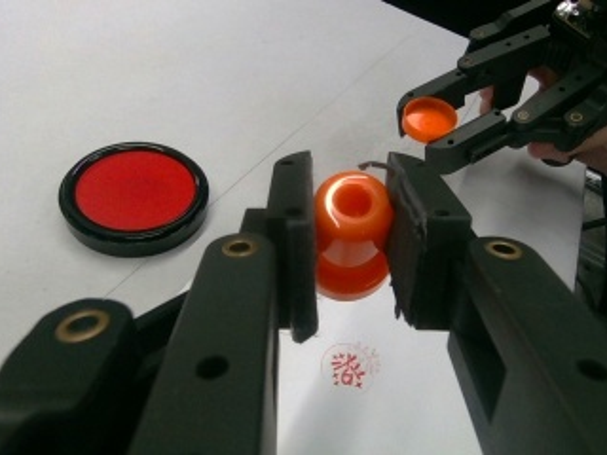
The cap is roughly 28mm across.
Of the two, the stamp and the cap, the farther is the cap.
